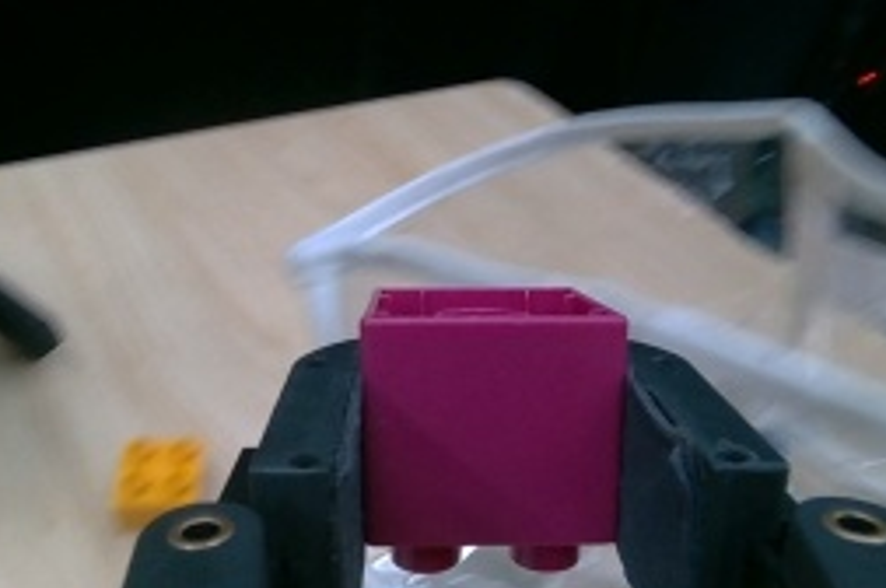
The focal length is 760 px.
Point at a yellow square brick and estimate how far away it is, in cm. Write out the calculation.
Pixel: (159, 481)
Endpoints: (117, 483), (201, 483)
Size in pixels = 201 − 117 = 84 px
Actual size ≈ 3.1 cm
Depth = focal length × actual size / size in pixels = 760 × 3.1 / 84 = 28.0 cm
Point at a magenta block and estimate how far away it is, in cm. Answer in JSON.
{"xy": [492, 362], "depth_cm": 9.2}
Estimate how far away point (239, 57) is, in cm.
136.3
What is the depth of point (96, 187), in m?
0.468
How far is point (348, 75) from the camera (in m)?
1.518
